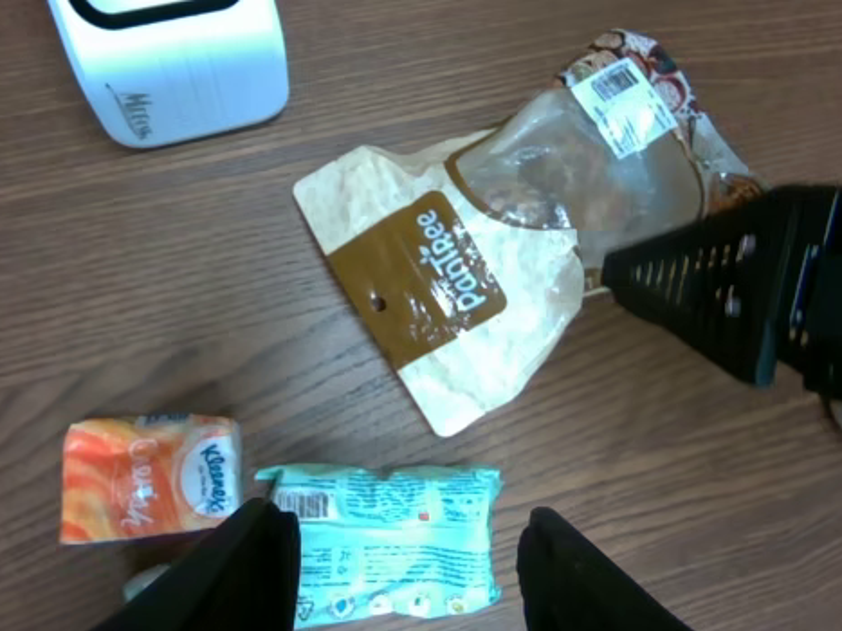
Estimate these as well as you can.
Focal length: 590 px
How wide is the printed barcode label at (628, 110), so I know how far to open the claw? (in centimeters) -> Just about 3.4 centimetres.
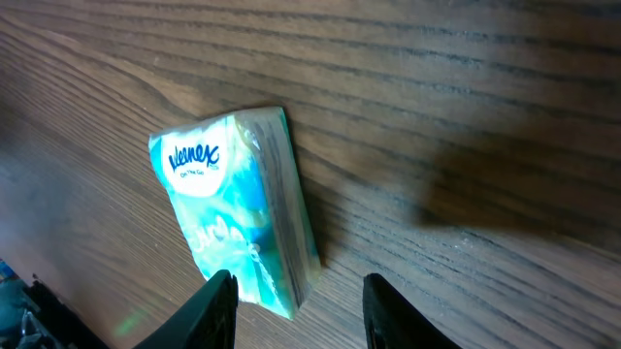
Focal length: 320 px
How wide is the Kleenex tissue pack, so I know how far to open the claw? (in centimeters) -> Just about 4.9 centimetres.
